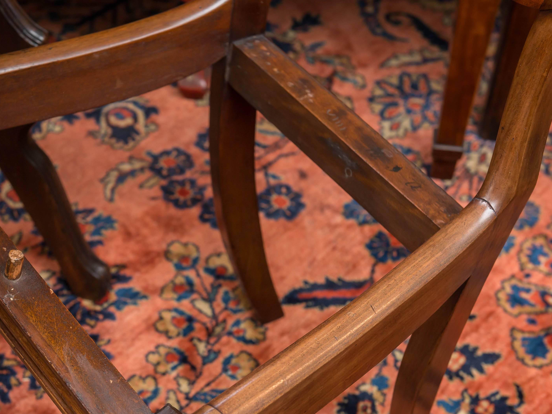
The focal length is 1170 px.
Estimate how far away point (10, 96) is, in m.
1.14
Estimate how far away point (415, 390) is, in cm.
125.2
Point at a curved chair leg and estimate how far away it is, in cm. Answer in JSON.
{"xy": [238, 192], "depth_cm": 139.4}
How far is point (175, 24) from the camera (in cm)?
118.5
